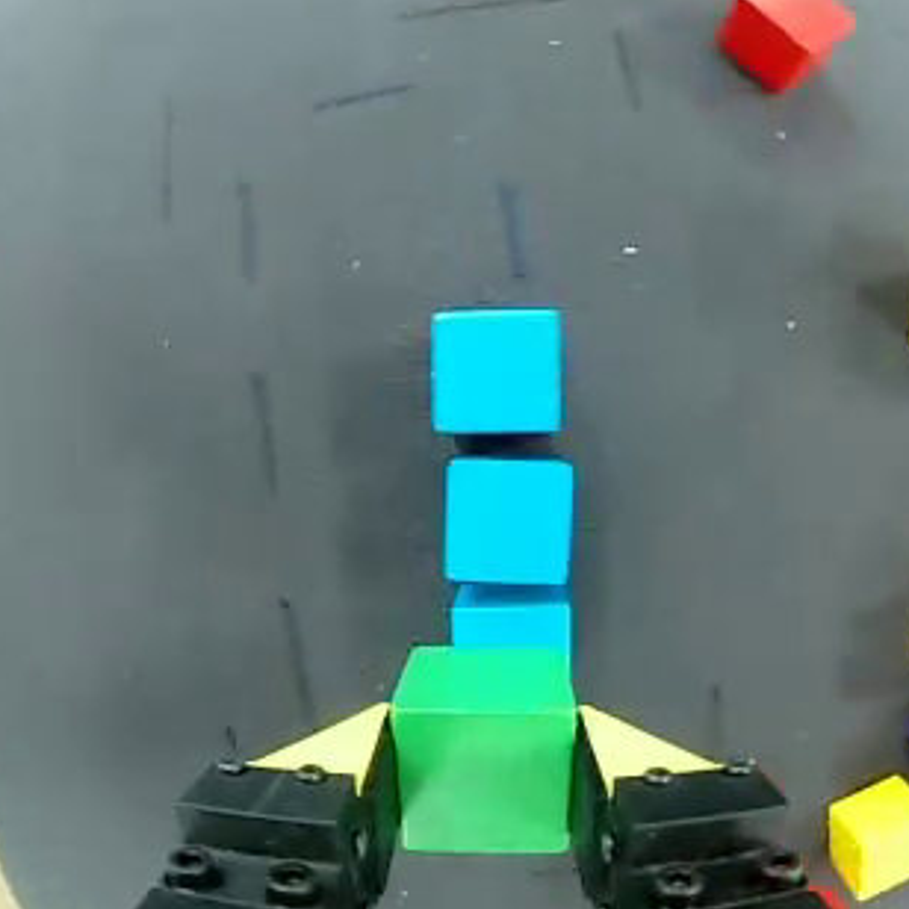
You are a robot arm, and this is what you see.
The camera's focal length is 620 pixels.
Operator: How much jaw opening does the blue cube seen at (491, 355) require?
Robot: I'd say 3.1cm.
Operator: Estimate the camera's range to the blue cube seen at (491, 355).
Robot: 14.9cm from the camera.
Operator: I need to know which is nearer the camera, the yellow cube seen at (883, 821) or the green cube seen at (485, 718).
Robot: The green cube is nearer.
